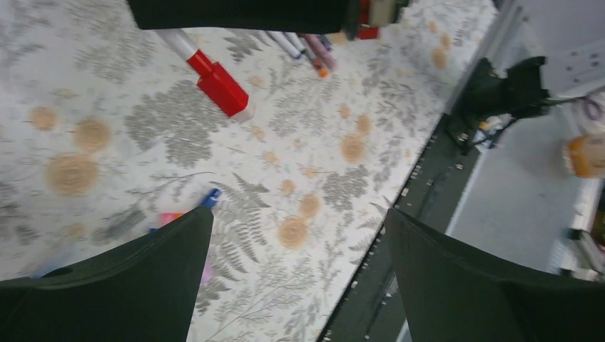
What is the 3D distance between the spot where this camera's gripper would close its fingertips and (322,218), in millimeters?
264

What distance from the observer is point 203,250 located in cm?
13.8

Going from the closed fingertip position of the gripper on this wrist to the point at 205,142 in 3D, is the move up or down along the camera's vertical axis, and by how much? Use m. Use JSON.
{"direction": "up", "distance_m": 0.054}

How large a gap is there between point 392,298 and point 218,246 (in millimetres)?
273

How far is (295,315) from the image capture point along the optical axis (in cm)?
38.2

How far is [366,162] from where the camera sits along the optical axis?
44.8 centimetres

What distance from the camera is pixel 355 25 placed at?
0.101 meters

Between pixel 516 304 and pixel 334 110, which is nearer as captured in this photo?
pixel 516 304

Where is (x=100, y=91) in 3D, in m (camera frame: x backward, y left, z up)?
(-0.295, 0.198, 0.080)

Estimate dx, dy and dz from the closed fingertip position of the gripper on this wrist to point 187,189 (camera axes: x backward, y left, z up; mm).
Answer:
(-179, 123, 3)

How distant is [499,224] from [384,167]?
315mm

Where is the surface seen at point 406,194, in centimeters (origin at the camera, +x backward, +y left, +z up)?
(-48.2, -16.1, -3.1)

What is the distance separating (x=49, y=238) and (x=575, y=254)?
3.384ft

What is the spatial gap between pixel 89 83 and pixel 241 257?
23.5cm

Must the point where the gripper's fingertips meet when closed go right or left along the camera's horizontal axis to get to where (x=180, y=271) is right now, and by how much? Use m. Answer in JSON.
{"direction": "left", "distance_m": 0.043}

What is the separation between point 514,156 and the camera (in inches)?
25.18

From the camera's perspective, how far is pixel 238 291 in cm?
35.0

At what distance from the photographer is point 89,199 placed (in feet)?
0.939

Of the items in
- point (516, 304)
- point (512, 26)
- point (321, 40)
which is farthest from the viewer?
point (512, 26)

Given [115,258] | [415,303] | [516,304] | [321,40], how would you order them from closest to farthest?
[516,304], [115,258], [415,303], [321,40]

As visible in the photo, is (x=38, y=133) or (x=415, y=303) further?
(x=38, y=133)

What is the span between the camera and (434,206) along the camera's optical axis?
510 mm

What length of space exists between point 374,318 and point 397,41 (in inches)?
16.82

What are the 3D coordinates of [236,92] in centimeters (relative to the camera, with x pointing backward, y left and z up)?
(-14.6, 3.2, 3.9)

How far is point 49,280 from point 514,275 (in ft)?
0.333

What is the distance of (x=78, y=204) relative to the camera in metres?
0.282

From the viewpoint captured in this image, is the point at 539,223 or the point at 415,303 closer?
the point at 415,303
